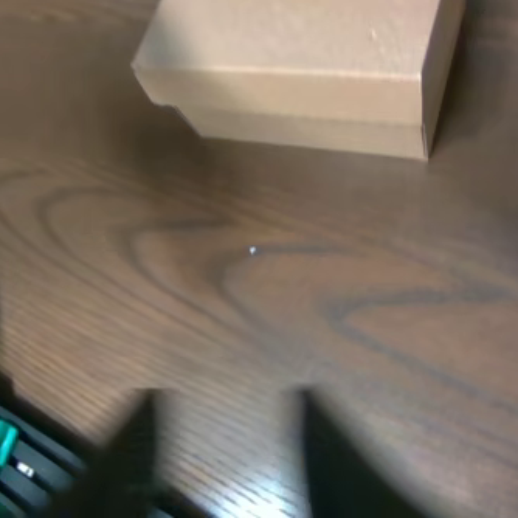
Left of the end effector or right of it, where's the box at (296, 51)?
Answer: Right
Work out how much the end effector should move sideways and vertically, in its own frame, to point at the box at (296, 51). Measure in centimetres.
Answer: Right 4.1 cm, up 4.7 cm
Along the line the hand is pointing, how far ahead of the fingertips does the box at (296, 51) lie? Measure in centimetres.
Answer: 24.9 cm
